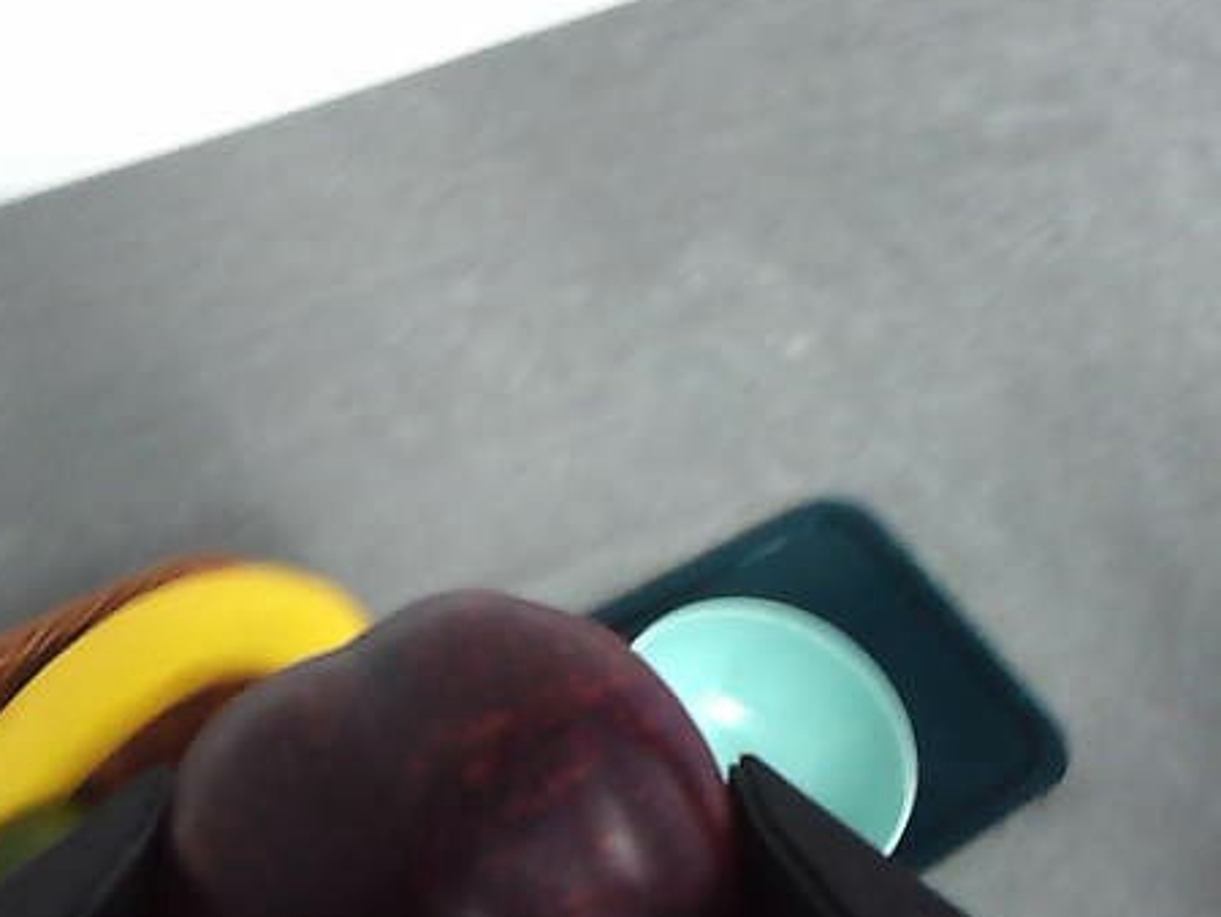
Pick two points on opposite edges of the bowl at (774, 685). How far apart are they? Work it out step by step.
True size ≈ 11.6 cm
Edge pixels: (643, 632), (916, 766)
Size in pixels = √((916 - 643)² + (766 - 632)²) = 304 px
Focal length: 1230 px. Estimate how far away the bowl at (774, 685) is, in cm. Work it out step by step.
Distance = focal length · true size / size in pixels = 1230 · 11.6 / 304 = 46.9 cm
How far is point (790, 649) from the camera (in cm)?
50.8
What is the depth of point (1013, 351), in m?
0.67
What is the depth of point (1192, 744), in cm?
55.4
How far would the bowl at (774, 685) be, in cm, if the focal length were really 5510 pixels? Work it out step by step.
Distance = focal length · true size / size in pixels = 5510 · 11.6 / 304 = 210.2 cm
